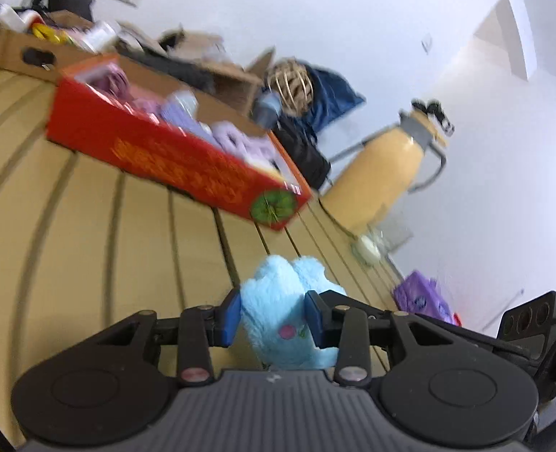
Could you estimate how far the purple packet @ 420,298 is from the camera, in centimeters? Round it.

about 41 cm

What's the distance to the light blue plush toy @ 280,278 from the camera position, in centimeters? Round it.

about 15 cm

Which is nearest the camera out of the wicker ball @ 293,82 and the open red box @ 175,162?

the open red box

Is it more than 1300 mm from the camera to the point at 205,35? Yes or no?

no

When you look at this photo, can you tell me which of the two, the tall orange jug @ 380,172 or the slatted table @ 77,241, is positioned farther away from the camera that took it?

the tall orange jug

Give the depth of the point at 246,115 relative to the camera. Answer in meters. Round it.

about 0.65 m

